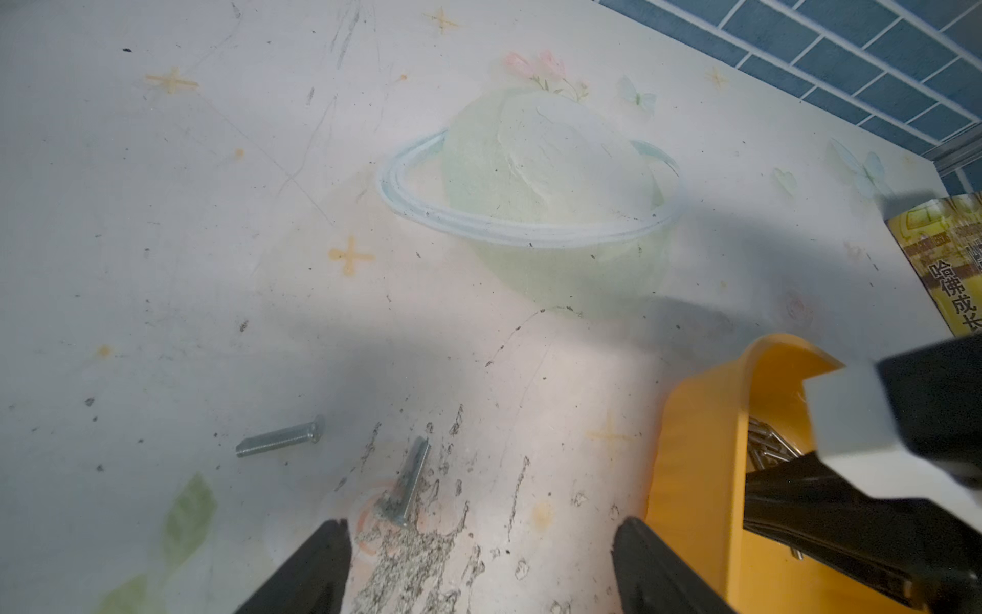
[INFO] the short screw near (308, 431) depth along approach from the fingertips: 6.1 centimetres
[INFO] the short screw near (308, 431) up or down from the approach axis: Down
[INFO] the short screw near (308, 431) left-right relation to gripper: Left
